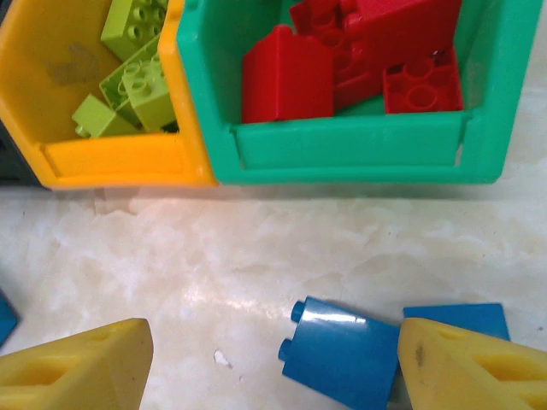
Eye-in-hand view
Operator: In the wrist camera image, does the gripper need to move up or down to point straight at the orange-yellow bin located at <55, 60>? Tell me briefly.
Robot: Should be up.
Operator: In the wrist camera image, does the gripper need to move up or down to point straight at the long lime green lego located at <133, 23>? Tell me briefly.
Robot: Should be up.
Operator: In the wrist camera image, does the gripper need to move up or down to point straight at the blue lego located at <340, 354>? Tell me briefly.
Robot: Should be down.
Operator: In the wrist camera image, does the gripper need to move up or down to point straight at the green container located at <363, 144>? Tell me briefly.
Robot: Should be up.
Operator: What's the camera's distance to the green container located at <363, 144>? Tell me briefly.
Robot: Somewhere near 13.6 cm.
